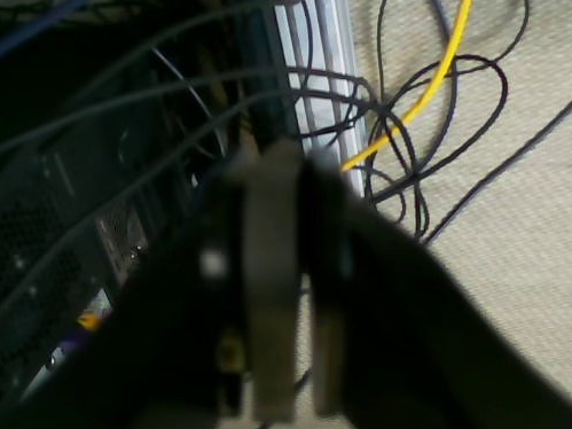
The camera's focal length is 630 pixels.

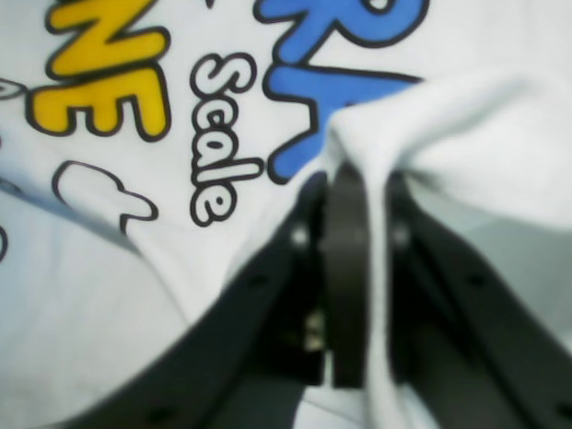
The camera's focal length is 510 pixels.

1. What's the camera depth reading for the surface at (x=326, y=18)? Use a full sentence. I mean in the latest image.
The distance from the camera to the surface at (x=326, y=18) is 23.3 cm.
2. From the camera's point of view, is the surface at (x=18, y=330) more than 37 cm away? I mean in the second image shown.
No
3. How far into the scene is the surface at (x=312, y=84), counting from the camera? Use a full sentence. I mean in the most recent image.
From where the picture was taken, the surface at (x=312, y=84) is about 22.9 cm away.
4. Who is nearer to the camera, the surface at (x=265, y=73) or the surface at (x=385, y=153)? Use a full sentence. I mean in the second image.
Of the two, the surface at (x=265, y=73) and the surface at (x=385, y=153), the one nearest the camera is the surface at (x=385, y=153).
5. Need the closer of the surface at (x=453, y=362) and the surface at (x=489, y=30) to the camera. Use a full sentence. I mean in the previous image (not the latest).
Of the surface at (x=453, y=362) and the surface at (x=489, y=30), the shallower in depth is the surface at (x=453, y=362).
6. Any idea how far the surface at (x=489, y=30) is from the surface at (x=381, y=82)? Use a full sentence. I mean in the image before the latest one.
The surface at (x=489, y=30) and the surface at (x=381, y=82) are 9.9 cm apart.
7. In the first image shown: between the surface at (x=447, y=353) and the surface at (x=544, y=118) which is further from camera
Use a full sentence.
Between the surface at (x=544, y=118) and the surface at (x=447, y=353), the one that lies farther from the camera is the surface at (x=544, y=118).
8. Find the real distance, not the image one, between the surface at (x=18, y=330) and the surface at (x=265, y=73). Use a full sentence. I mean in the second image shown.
Taking depth into account, the surface at (x=18, y=330) and the surface at (x=265, y=73) are 17.8 cm apart.
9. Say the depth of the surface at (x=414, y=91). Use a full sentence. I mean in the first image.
Measured from the camera, the surface at (x=414, y=91) is 56.2 cm away.
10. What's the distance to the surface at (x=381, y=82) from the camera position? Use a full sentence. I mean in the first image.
In camera coordinates, the surface at (x=381, y=82) has a depth of 56.0 cm.
